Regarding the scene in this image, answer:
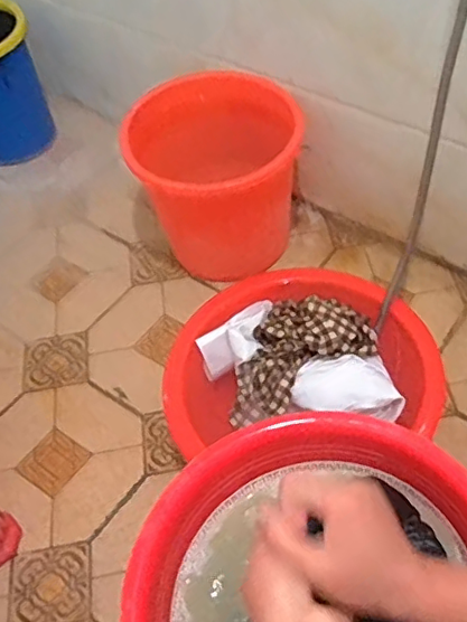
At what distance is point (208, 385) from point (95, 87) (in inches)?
35.28

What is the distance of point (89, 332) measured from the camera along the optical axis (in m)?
1.243

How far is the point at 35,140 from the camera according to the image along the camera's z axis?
1.556m

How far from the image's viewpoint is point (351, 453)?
646 mm

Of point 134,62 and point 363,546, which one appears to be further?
point 134,62

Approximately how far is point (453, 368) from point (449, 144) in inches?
15.25

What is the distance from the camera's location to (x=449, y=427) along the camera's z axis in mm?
1013

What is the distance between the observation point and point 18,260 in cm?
136.2

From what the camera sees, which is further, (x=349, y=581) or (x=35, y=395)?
(x=35, y=395)

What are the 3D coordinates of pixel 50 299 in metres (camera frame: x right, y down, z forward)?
(-0.355, -0.018, 1.299)

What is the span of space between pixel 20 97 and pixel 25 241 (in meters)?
0.346

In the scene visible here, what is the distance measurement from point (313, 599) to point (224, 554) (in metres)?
0.238

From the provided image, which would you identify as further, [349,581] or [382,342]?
[382,342]

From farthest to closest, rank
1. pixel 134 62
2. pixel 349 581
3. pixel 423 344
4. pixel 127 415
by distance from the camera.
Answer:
pixel 134 62 > pixel 127 415 > pixel 423 344 > pixel 349 581

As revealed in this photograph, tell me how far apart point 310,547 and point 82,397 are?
80.7 centimetres

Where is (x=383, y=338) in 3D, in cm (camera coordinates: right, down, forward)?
(25.4, 4.8, 103.6)

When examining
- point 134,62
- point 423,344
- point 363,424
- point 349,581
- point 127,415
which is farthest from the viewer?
point 134,62

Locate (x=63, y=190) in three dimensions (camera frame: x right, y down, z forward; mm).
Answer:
(-377, -266, 1496)

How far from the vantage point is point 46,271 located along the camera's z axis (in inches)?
52.87

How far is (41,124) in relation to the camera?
1.560 meters

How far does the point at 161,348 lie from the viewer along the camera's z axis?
1.203 m

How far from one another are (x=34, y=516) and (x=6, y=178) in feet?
2.760

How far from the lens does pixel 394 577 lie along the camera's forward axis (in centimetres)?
39.7
